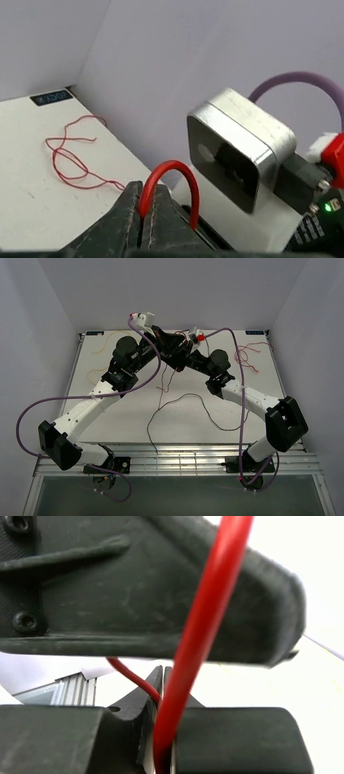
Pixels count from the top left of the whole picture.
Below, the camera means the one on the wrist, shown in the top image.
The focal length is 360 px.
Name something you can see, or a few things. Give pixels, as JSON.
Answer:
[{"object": "thin red cable", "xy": [171, 164]}]

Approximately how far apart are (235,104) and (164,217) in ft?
0.222

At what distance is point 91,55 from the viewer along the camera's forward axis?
2.941ft

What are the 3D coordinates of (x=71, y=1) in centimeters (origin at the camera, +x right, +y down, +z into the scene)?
(-20.0, -25.3, 73.1)

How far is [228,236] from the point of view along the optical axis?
0.588ft

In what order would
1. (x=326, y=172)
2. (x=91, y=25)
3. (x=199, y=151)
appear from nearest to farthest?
(x=326, y=172) < (x=199, y=151) < (x=91, y=25)

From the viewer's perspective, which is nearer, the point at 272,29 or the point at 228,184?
the point at 228,184

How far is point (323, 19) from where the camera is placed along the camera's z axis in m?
0.611

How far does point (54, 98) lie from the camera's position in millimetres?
855

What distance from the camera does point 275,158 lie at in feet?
0.456

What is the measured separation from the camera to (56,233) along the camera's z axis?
0.591 metres

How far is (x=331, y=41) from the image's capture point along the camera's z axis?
613 mm

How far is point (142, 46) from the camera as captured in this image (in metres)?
0.811

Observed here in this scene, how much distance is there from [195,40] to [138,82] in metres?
0.172

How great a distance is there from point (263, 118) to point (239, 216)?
5.2cm

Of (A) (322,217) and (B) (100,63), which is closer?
(A) (322,217)

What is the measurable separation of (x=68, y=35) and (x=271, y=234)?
730mm

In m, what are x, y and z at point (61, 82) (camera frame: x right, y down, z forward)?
(-0.270, -0.113, 0.889)
